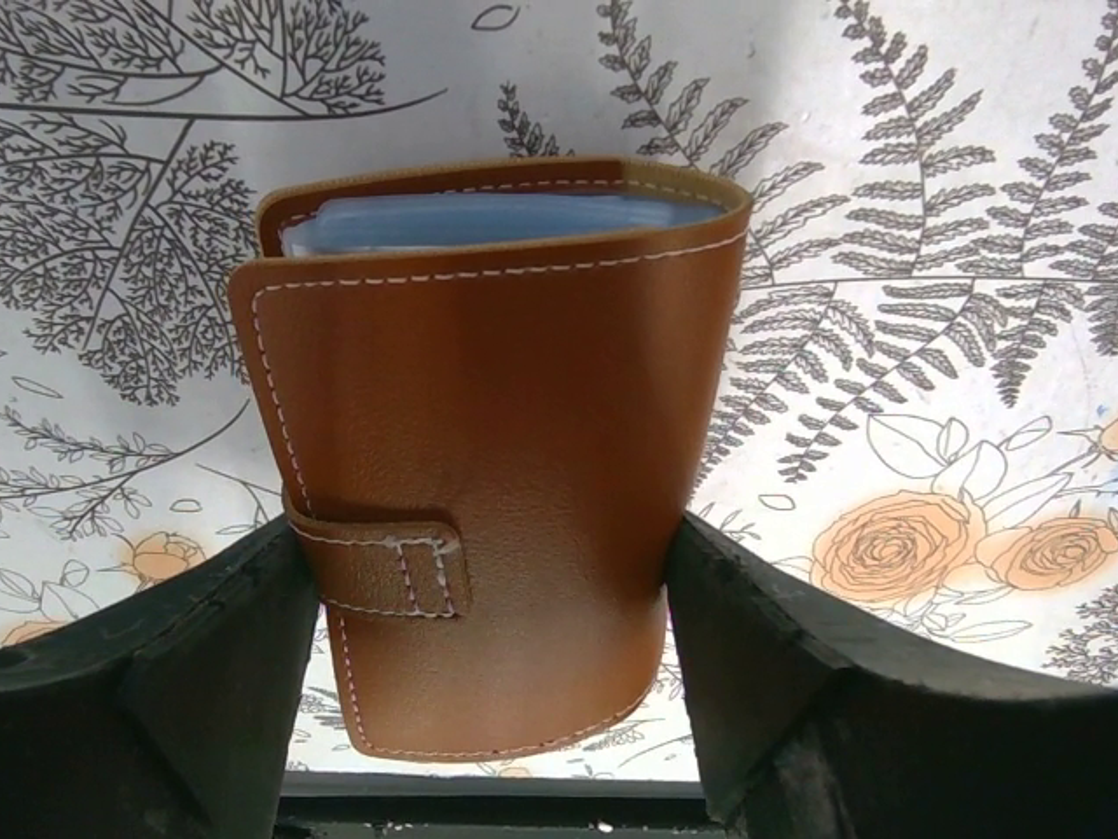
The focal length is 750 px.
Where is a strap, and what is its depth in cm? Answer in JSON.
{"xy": [386, 567], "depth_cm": 12.0}
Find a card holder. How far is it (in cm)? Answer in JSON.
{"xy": [484, 374], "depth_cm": 10.3}
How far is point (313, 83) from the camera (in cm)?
11.4
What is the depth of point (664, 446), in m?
0.117
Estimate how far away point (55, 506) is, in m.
0.169
